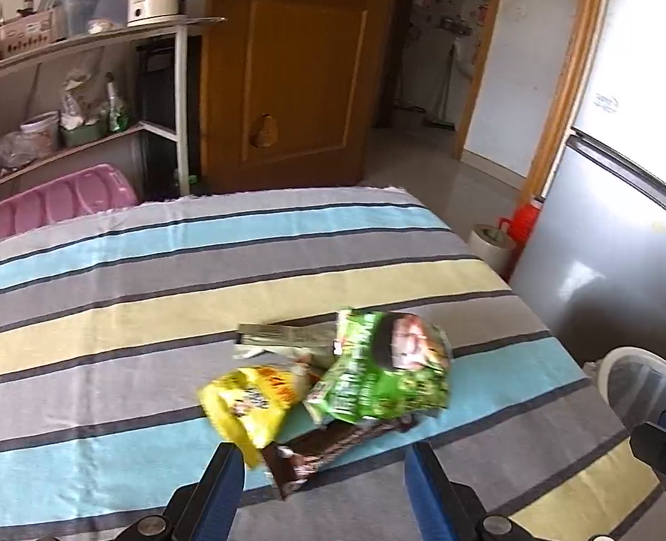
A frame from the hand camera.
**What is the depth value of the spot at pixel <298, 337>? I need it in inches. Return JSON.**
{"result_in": 8.4}

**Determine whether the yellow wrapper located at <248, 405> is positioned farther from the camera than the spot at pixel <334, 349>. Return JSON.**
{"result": false}

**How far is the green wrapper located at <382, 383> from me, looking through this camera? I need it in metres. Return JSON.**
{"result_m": 0.171}

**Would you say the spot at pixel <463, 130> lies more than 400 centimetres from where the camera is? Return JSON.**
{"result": false}

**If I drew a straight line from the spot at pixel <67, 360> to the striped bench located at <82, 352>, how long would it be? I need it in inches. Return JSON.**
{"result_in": 0.5}

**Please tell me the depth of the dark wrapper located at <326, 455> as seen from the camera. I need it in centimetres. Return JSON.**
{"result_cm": 15.2}

